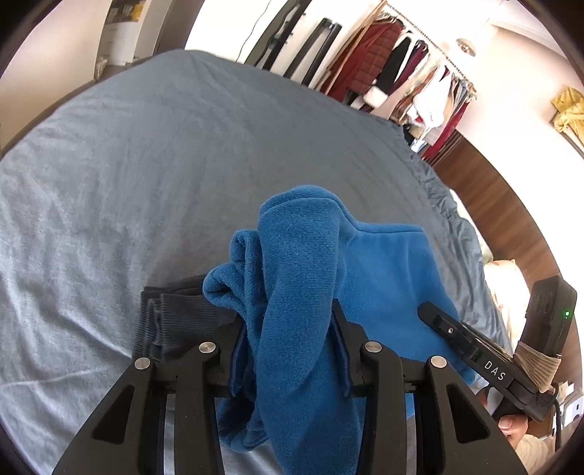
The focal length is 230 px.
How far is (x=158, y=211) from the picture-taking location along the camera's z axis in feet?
0.836

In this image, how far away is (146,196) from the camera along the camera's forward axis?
0.846ft

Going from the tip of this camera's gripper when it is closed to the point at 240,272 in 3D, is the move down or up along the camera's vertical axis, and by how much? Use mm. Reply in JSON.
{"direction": "up", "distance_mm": 23}

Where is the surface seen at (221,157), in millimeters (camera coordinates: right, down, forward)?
(-126, -164, 370)

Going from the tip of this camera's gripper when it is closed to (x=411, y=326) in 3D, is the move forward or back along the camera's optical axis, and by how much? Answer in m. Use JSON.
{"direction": "forward", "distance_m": 0.038}

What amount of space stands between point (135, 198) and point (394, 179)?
2.572ft

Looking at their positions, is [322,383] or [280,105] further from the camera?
[280,105]

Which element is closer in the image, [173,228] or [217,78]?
[173,228]

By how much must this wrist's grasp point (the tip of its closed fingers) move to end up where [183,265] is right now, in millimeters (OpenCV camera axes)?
(-123, -16, 104)

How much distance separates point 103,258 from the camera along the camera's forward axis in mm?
189

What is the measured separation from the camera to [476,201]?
1.140m

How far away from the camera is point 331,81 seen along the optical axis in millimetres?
1172

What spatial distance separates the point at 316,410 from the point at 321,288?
5.5 cm

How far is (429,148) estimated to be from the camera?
4.409ft

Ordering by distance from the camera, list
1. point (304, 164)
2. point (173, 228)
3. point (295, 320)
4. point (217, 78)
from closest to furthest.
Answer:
1. point (295, 320)
2. point (173, 228)
3. point (304, 164)
4. point (217, 78)

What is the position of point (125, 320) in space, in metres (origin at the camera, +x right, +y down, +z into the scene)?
(-0.166, 0.072, 0.172)

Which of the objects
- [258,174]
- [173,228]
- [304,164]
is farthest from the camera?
[304,164]

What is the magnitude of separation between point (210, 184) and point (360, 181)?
16.02 inches

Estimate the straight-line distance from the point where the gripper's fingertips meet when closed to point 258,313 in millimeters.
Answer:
39

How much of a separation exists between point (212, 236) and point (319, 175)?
0.303 metres

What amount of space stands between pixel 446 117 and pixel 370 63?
1.952ft

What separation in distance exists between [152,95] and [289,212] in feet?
1.901

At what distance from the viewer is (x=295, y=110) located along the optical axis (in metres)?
0.683

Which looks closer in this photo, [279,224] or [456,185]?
[279,224]

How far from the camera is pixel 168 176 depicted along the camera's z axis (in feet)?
0.959

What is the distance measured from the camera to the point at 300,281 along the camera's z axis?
0.093 meters

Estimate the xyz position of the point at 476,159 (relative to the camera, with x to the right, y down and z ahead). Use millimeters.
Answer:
(1358, -654, 1142)
